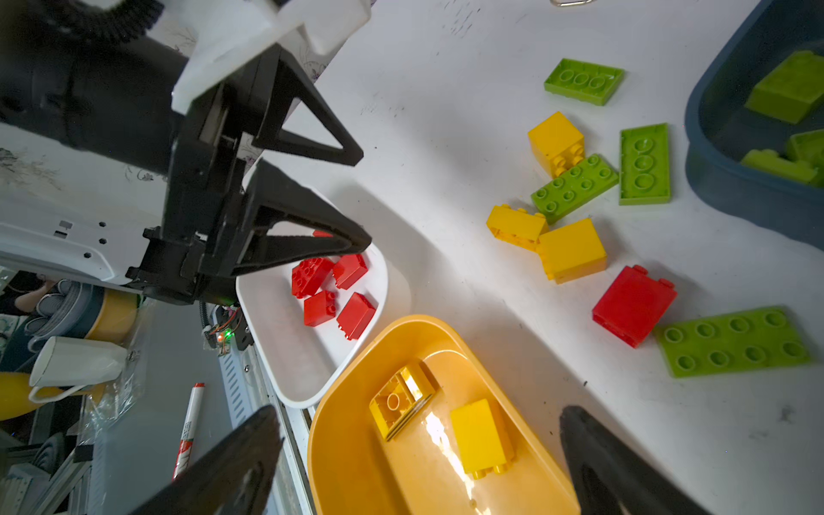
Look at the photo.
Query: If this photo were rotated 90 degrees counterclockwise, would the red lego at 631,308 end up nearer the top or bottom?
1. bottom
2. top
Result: 2
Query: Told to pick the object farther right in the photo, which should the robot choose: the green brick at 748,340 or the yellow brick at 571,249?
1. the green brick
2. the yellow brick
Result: 1
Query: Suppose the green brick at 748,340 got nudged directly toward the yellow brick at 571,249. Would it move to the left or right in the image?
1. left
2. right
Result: 1
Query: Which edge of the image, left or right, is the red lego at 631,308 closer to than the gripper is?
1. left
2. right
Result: 2
